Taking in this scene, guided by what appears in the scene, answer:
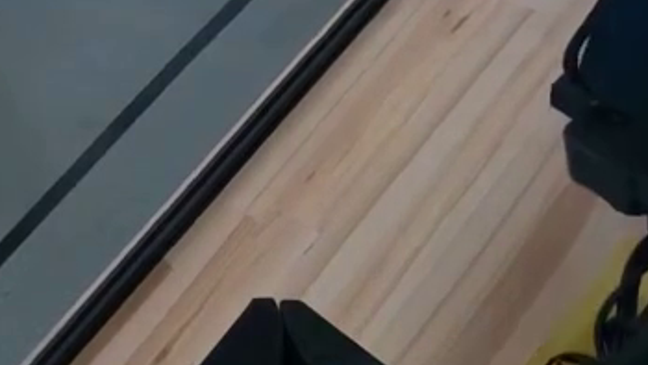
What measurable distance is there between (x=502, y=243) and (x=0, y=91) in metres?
2.19

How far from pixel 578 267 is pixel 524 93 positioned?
0.573 ft

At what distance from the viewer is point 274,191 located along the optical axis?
0.56m

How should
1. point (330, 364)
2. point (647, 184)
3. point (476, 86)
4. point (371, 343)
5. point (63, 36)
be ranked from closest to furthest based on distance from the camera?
point (330, 364)
point (647, 184)
point (371, 343)
point (476, 86)
point (63, 36)

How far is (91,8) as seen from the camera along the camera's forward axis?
7.628ft

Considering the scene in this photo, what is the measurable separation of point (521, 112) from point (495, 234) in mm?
126

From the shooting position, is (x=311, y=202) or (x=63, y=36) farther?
(x=63, y=36)

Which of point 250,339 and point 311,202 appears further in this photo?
point 311,202

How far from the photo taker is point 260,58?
1988 mm

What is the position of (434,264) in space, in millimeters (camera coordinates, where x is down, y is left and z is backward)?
(66, -86, -496)

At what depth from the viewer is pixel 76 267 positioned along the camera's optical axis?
1.65 metres

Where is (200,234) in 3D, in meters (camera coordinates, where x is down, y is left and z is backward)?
(0.048, 0.115, -0.548)

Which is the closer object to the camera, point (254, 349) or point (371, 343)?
point (254, 349)

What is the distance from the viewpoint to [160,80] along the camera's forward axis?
6.618ft

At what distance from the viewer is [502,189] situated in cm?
52.5

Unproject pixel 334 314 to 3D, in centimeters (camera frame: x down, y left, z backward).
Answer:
(10.6, -0.7, -48.5)

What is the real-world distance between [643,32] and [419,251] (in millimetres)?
282

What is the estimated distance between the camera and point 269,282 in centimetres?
51.0

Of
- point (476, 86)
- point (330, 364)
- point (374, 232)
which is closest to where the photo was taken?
point (330, 364)

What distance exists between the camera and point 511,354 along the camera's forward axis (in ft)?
1.47

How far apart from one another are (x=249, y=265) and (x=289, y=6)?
67.67 inches

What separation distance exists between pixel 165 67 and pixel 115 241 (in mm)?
686

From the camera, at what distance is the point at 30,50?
2.26 meters
